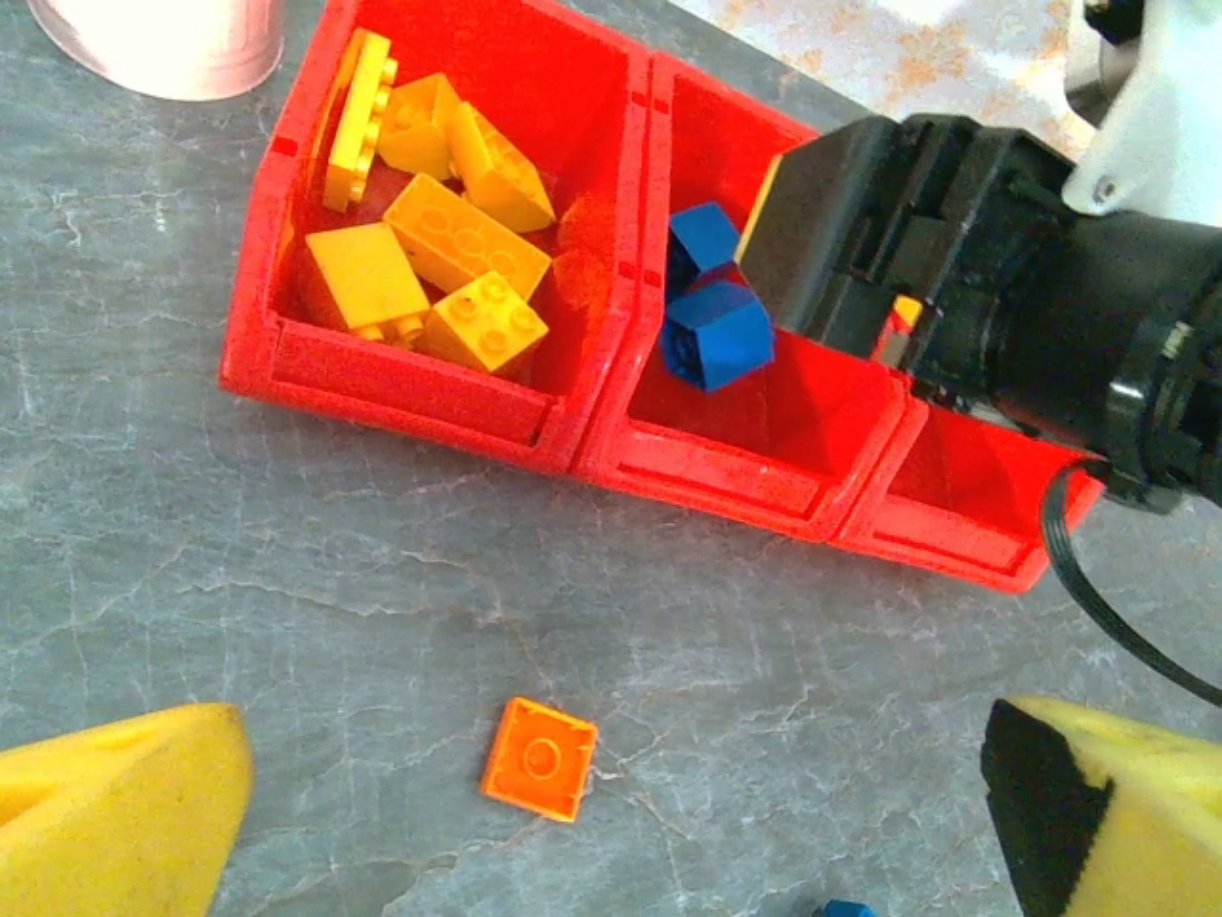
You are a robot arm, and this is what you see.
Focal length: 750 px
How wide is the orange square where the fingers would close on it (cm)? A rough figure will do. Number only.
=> 4
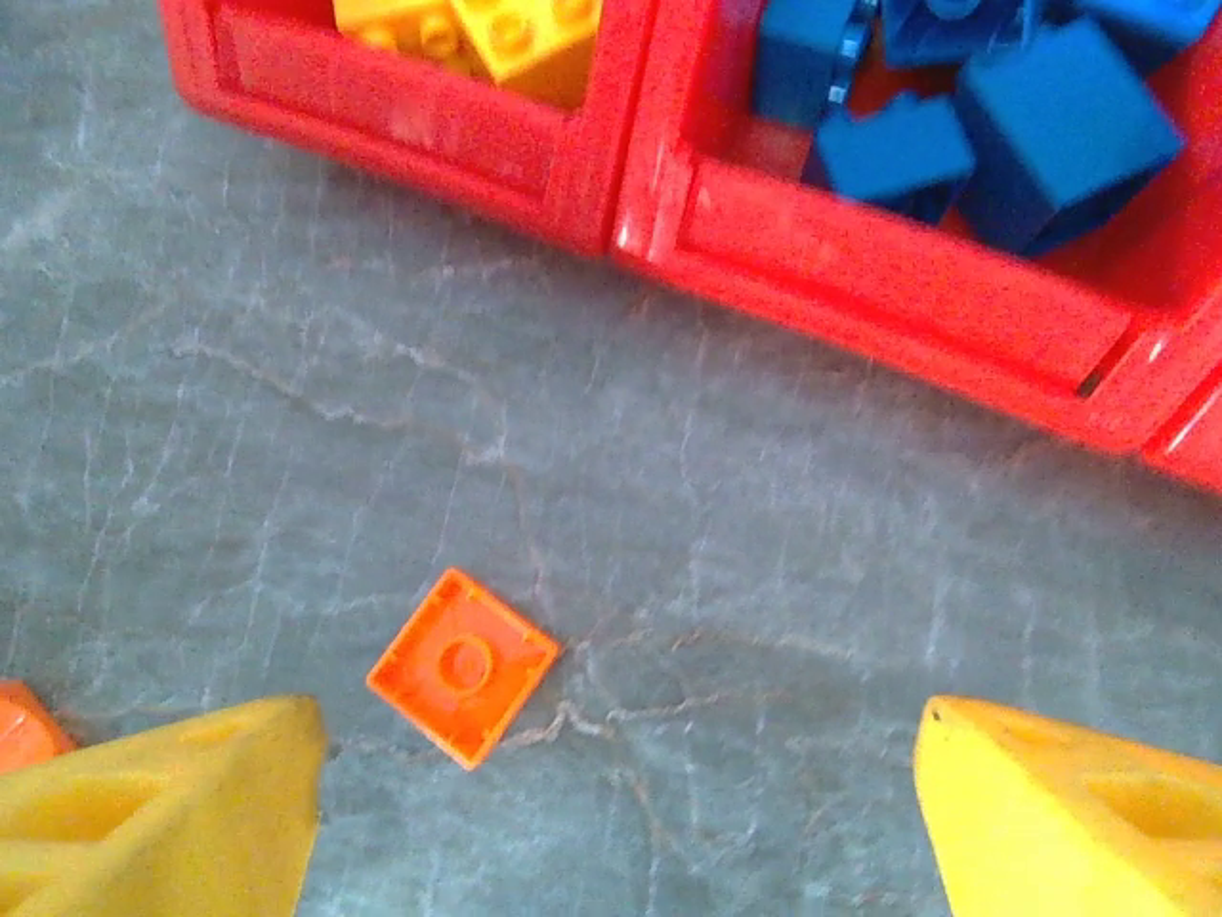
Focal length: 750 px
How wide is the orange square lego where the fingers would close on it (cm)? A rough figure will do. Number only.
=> 3
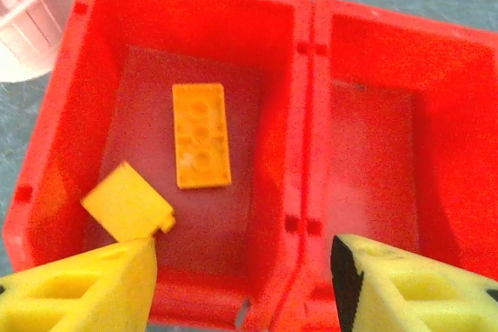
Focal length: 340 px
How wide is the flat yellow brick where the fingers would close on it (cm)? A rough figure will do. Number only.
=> 3
